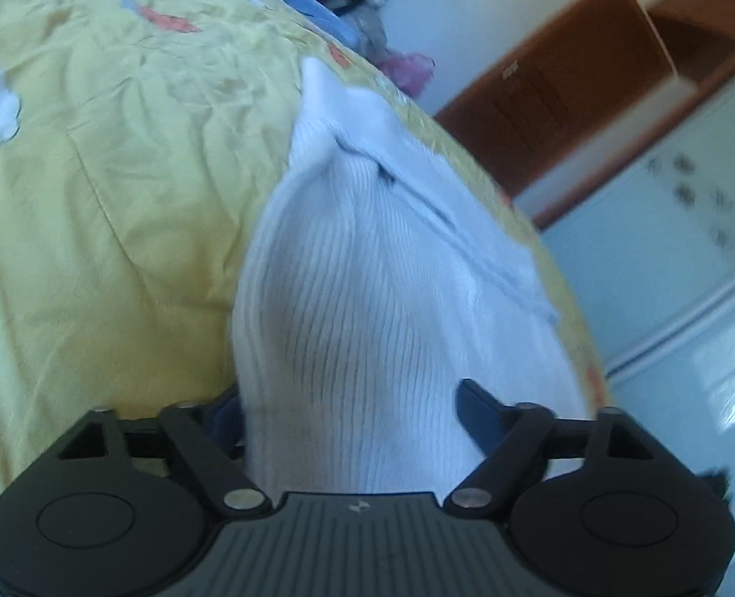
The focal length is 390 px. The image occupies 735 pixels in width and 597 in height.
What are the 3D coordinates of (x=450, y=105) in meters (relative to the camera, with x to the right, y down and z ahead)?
(0.542, -1.244, 2.282)

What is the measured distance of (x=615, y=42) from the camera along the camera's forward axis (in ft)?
5.808

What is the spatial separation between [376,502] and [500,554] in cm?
2.3

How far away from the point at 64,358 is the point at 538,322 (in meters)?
0.511

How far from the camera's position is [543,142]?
2.418m

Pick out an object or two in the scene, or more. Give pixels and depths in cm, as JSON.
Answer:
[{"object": "yellow bedspread", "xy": [104, 196], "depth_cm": 13.7}, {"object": "white ribbed knit garment", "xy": [358, 279], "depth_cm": 21.6}, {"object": "wooden wardrobe", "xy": [597, 82], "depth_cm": 202.4}]

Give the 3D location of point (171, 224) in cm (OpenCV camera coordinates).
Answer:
(-8.8, -3.4, 15.9)

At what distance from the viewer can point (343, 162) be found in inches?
11.36

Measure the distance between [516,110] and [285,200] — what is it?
2.603 m

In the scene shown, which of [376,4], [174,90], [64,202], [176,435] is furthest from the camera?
[376,4]

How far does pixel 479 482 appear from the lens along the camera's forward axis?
66mm

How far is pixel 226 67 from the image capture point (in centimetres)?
28.2

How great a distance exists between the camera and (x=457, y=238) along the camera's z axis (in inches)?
15.35

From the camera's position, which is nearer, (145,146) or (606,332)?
(145,146)

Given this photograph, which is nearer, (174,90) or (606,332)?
(174,90)

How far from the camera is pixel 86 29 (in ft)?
0.539

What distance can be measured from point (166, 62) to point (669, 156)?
175.5 cm

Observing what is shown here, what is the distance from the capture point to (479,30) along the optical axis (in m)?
1.935
